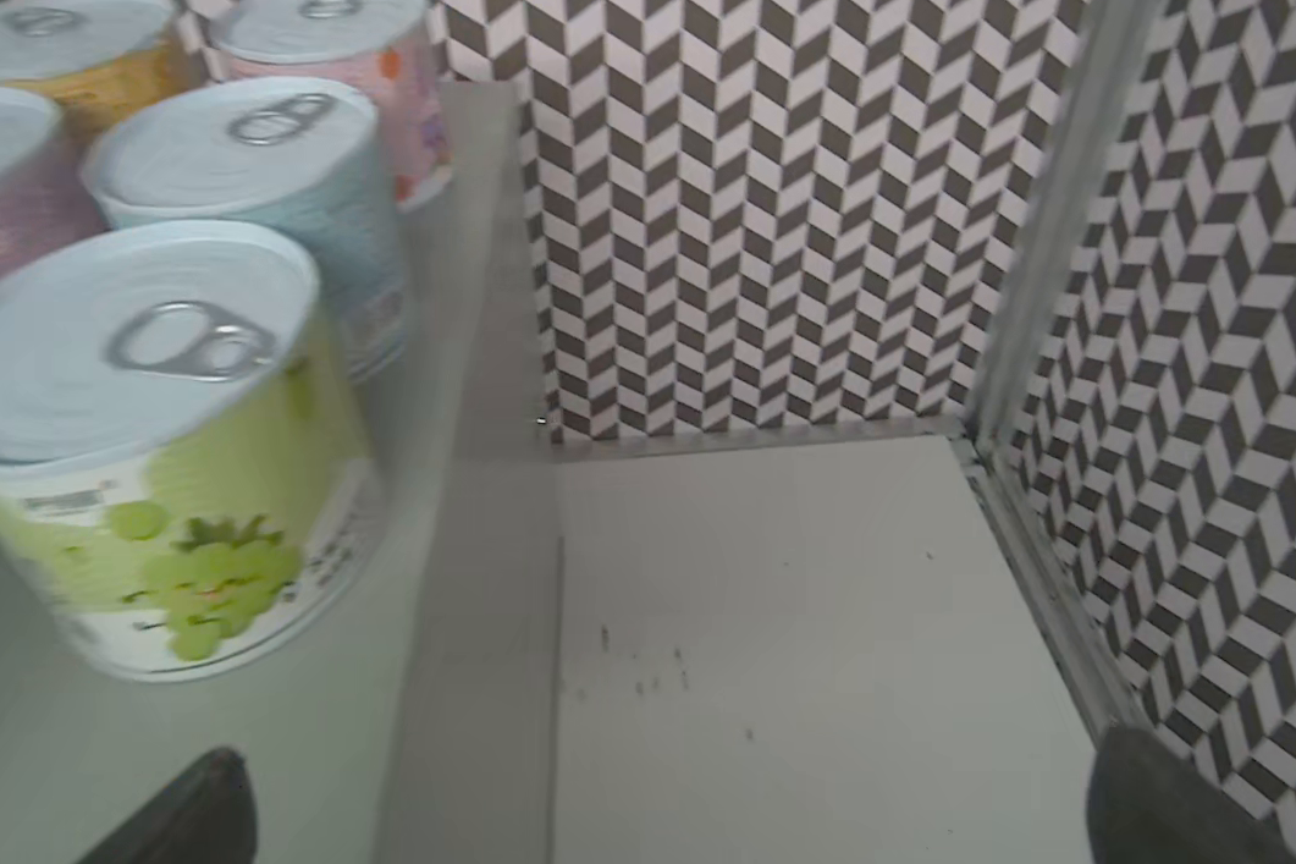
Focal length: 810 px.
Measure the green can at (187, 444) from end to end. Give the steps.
Physical size: about 9.6 cm
Opposite edges: (46, 262), (317, 611)
Size in the image = sqrt((317 - 46)^2 + (611 - 262)^2) = 442 px
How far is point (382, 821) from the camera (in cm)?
15.6
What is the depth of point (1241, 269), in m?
0.459
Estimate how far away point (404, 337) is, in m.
0.254
